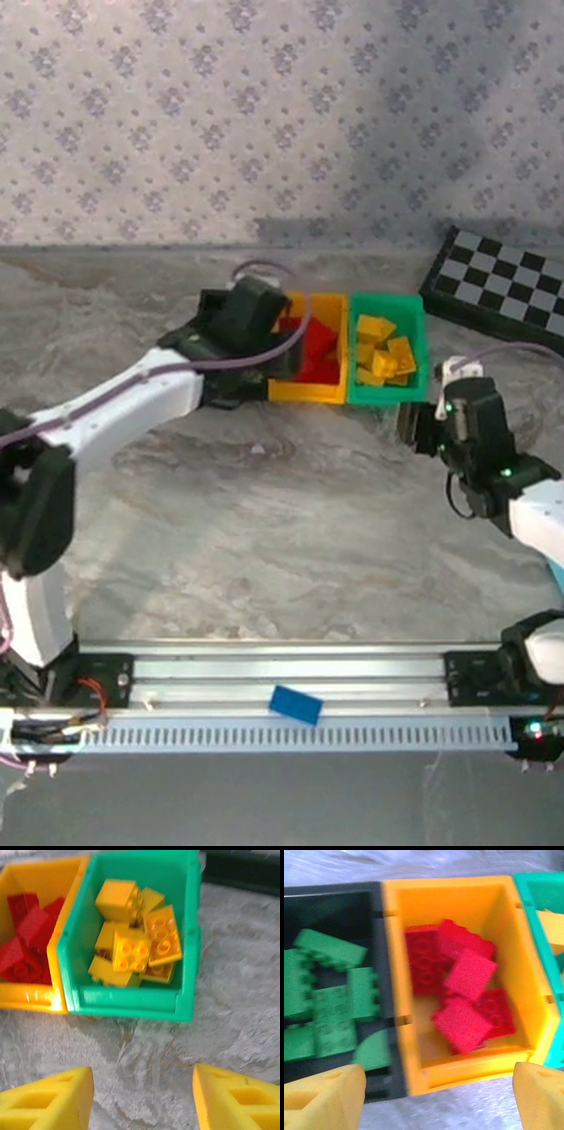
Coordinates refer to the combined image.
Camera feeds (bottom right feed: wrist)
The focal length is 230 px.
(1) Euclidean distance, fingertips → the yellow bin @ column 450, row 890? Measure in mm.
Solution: about 171mm
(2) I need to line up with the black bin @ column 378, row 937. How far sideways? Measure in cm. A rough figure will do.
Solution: left: 5cm
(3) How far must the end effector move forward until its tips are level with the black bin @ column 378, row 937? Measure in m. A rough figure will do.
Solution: about 0.11m
